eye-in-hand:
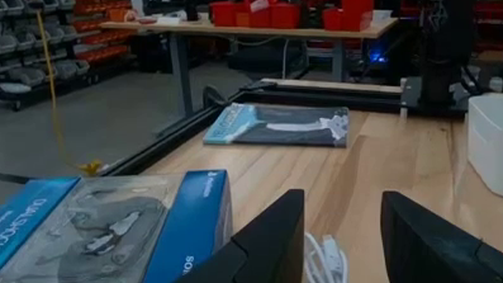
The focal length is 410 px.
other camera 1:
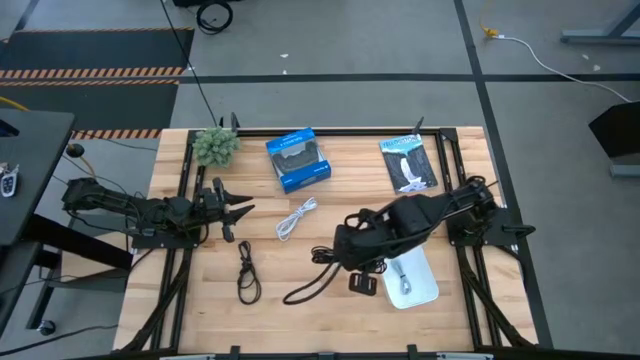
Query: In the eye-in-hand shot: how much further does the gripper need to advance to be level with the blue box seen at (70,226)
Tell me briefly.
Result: Something like 173 mm.
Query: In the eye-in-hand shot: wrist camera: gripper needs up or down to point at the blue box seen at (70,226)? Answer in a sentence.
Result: Head down to aim at the blue box seen at (70,226).
